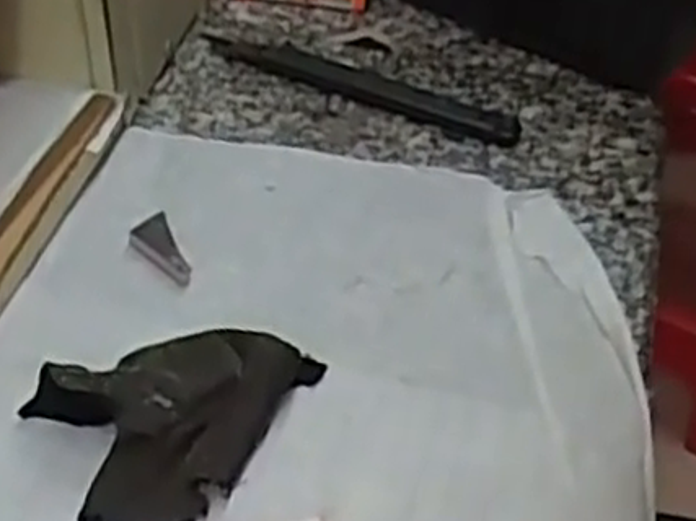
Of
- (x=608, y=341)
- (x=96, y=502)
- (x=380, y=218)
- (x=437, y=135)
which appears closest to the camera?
(x=96, y=502)

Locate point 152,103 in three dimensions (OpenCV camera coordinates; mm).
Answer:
(-86, -69, 526)

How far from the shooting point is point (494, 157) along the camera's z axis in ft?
1.67

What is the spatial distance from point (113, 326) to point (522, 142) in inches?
8.00

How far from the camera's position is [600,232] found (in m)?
0.47

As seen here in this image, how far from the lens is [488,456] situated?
37.6 centimetres

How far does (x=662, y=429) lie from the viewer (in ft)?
4.61

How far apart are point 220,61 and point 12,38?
10.0 cm

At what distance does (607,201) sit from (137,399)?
0.751 ft

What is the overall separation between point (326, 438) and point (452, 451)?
0.04 metres

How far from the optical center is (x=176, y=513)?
348mm

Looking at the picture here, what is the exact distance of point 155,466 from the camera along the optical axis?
34.9 centimetres

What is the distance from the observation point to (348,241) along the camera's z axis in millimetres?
457

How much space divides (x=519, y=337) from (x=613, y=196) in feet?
0.35

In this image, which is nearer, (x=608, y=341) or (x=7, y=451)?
(x=7, y=451)

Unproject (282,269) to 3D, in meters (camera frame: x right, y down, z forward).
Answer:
(-0.024, 0.003, 0.444)

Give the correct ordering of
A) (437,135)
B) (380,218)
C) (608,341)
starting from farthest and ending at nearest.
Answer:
(437,135), (380,218), (608,341)

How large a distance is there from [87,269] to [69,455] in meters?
0.09

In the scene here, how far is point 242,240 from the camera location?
17.94 inches

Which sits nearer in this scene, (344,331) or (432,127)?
(344,331)

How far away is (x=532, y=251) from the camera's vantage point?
0.46 metres

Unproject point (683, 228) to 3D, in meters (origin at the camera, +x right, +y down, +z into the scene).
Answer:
(0.531, -0.050, 1.857)

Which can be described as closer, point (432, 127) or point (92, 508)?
point (92, 508)
